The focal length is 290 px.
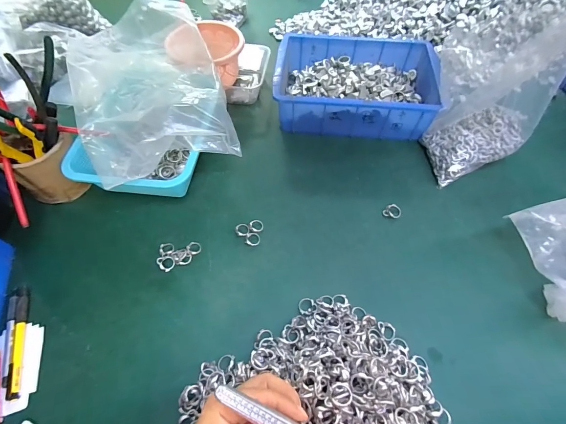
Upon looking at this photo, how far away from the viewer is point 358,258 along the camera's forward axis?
439 millimetres

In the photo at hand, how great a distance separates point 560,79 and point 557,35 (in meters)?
0.125

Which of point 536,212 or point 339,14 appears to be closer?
point 536,212

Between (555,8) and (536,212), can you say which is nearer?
(536,212)

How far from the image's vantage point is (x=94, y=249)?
446 millimetres

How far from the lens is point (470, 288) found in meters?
0.402

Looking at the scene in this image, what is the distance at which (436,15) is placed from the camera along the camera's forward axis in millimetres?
656

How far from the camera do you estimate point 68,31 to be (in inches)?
24.74

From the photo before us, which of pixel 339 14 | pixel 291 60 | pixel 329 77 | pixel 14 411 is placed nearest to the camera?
pixel 14 411

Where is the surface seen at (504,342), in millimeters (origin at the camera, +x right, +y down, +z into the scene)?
(279, 165, 368)

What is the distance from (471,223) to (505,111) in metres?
0.216

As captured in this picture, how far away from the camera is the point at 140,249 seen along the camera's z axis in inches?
17.39

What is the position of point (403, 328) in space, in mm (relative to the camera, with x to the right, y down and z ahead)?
(159, 155, 387)

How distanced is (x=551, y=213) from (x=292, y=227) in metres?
0.329

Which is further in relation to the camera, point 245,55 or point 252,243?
point 245,55

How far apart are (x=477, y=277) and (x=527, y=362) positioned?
11.0 centimetres

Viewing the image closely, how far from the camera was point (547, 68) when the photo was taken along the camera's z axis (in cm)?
66.1

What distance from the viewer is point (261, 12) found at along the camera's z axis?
780mm

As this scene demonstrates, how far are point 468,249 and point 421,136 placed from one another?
0.723ft

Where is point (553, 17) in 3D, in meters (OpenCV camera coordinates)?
(0.609, -0.438, 0.660)

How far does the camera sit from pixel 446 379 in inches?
13.83

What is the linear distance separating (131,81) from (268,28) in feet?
1.459

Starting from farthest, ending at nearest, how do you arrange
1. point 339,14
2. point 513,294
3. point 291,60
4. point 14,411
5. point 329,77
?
point 339,14, point 291,60, point 329,77, point 513,294, point 14,411
